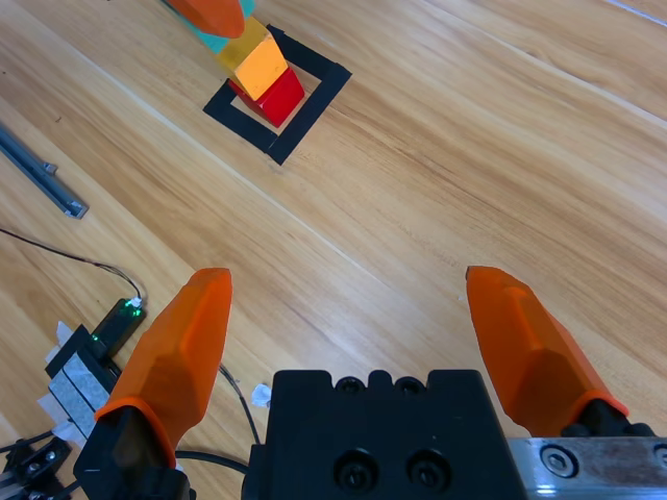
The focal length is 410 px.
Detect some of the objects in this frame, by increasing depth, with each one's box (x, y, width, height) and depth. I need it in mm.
- yellow block: [216, 17, 72, 83]; 293 mm
- red block: [228, 68, 77, 60]; 341 mm
- black electronic device: [46, 299, 100, 140]; 347 mm
- black tape square: [203, 25, 148, 140]; 360 mm
- grey metal rail: [0, 124, 89, 95]; 398 mm

